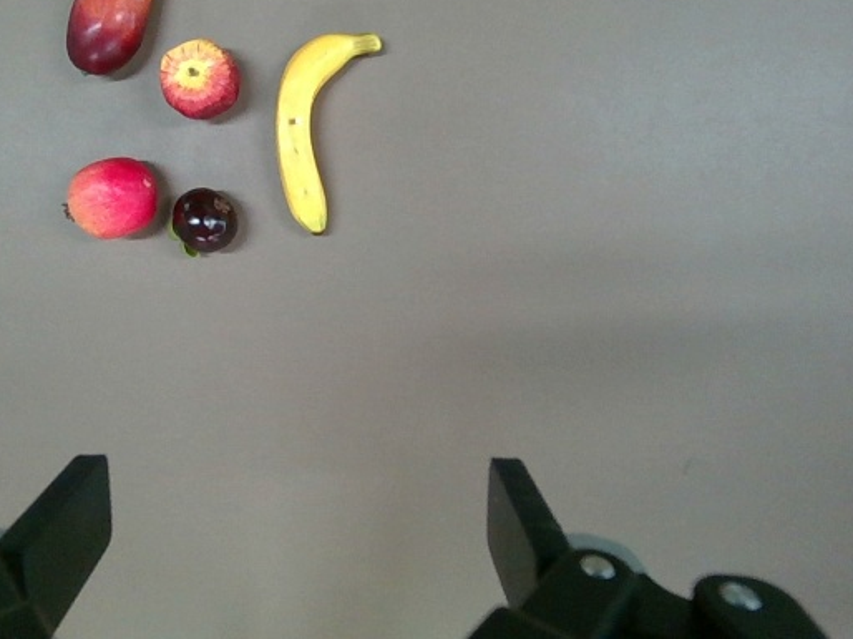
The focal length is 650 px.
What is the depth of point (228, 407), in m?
0.65
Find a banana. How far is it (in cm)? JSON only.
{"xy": [304, 130], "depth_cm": 58.9}
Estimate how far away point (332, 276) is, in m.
0.63
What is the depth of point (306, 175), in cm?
59.2
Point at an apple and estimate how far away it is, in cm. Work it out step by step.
Pixel: (198, 80)
Opposite edges: (160, 78), (239, 78)
Size in the image = 239 - 160 = 79 px
Actual size ≈ 6.9 cm
Depth = focal length · actual size / size in the image = 650 · 6.9 / 79 = 56.8 cm
